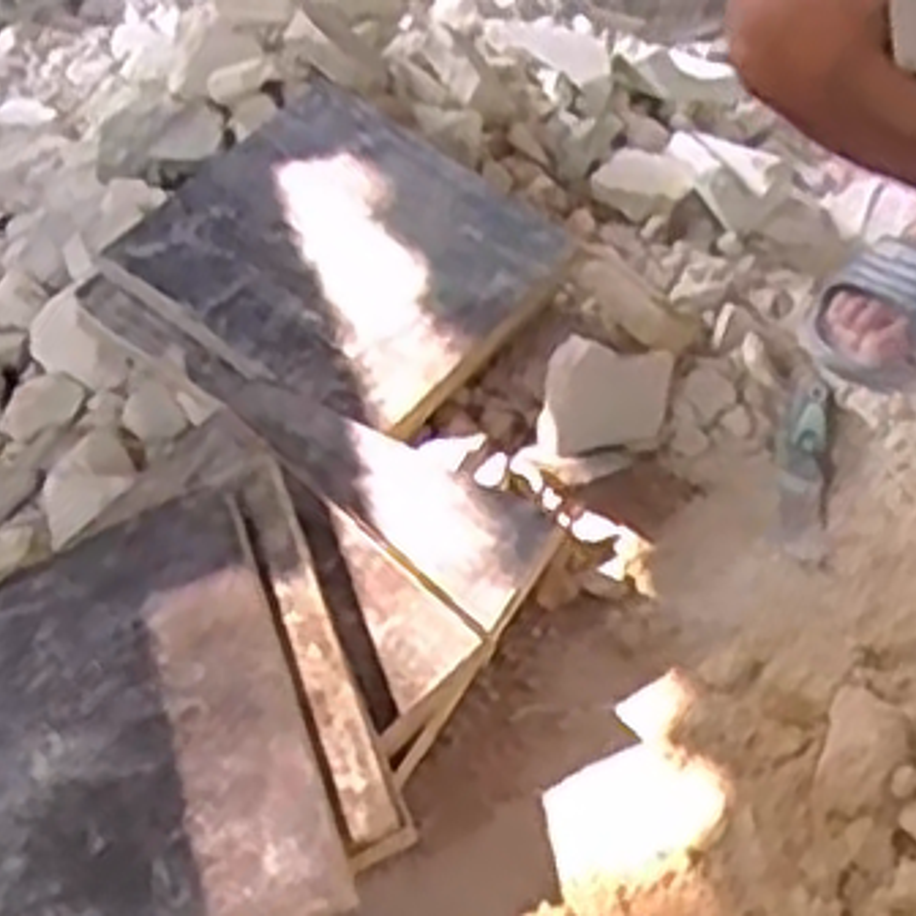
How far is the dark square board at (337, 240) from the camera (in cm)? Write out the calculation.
Edges: (200, 167), (489, 358)
Real span ≈ 24.5 cm
Apparent span = √((489 − 200)² + (358 − 167)²) = 346 px
Focal length ≈ 1570 px
Depth = focal length × real span ÷ apparent span = 1570 × 24.5 ÷ 346 = 111.2 cm
